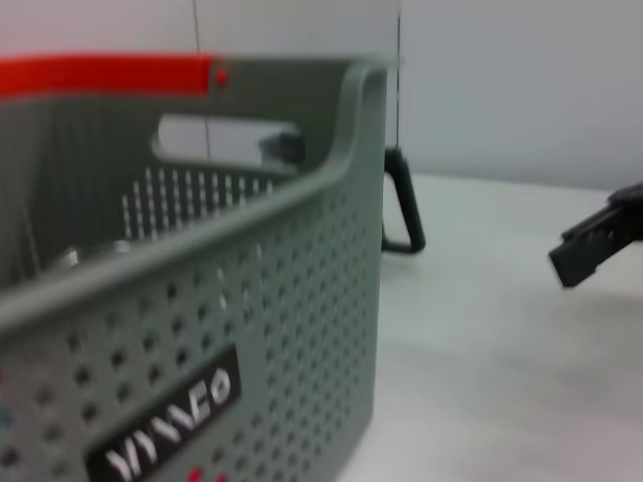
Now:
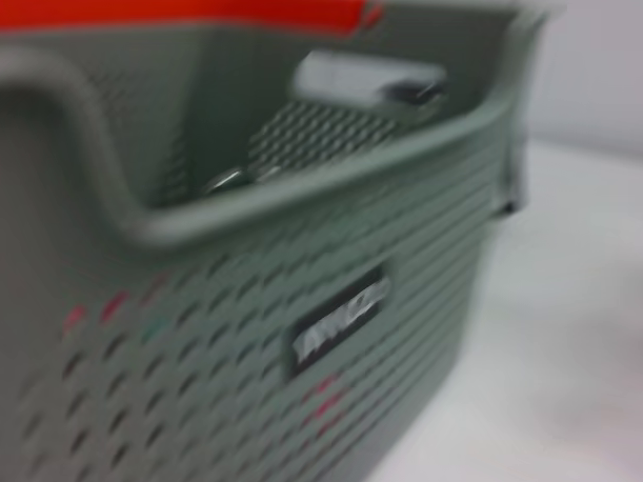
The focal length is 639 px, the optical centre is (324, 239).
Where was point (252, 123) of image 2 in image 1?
[110, 197]
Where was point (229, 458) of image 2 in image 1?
out of view
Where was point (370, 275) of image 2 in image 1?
[219, 357]
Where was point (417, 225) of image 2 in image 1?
[271, 293]
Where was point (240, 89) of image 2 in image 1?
[93, 162]
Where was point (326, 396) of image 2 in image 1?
out of view
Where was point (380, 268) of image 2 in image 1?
[230, 348]
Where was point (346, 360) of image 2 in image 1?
[202, 460]
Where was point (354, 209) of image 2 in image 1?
[182, 288]
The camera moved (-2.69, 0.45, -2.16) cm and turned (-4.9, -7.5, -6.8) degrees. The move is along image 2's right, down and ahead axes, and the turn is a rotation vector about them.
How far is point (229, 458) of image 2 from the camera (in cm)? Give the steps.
Match in image 1: out of view, so can't triangulate
Estimated depth ~ 20.0 cm
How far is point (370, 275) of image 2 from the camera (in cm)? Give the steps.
Match in image 1: (219, 357)
Lens distortion: small
Without the rotation = (219, 357) rotated by (4.9, 7.5, 6.8) degrees = (294, 292)
Disparity in x = 294 - 370 = -76 px
Pixels from centre = 294 - 324 = -30 px
Depth = (focal length * move right - pixels from centre * move ahead) / disparity = (639 * (-2.69) - (-30) * (-2.16)) / (-76) = (-1718.91 - 64.8) / (-76) = -1783.71 / (-76) = 23.5 cm
